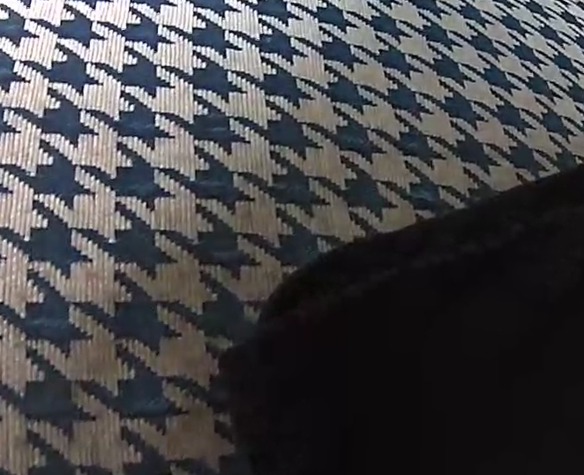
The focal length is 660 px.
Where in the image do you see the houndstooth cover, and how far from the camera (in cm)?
[31, 177], 18.6 cm

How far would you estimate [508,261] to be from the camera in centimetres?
17.6

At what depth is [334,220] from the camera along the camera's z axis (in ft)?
0.690

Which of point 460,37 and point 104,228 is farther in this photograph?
point 460,37

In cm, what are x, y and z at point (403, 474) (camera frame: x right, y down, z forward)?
(2.6, 5.7, 14.9)

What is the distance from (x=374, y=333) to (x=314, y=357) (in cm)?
1.7

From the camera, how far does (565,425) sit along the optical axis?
0.160 m

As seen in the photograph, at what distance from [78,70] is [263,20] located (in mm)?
77

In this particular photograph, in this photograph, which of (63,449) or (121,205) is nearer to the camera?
(63,449)

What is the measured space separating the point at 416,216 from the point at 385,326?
0.068 m

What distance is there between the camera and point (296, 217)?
0.206 meters

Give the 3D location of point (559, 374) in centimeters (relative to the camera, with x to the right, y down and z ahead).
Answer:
(7.3, 3.7, 16.7)

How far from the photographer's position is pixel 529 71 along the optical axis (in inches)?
11.34

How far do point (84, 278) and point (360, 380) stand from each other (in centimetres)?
8.0

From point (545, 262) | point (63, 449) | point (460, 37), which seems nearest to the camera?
point (63, 449)

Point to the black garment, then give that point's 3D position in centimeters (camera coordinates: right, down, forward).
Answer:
(516, 351), at (6.0, 3.0, 16.7)

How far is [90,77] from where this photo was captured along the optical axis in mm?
212

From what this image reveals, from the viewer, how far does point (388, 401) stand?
0.155 metres

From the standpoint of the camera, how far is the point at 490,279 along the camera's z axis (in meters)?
0.173
